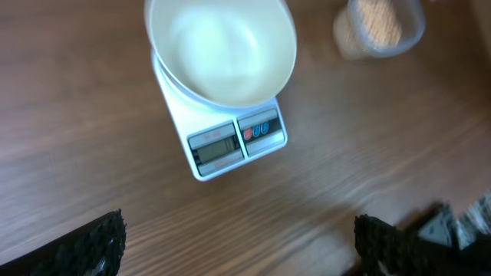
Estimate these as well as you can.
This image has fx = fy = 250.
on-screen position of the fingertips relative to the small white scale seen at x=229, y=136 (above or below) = below
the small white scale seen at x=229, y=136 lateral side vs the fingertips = left
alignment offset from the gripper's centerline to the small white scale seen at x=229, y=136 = 1 inch to the left / 3 inches down
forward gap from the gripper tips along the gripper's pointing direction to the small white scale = 9 inches
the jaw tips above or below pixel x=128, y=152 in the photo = below
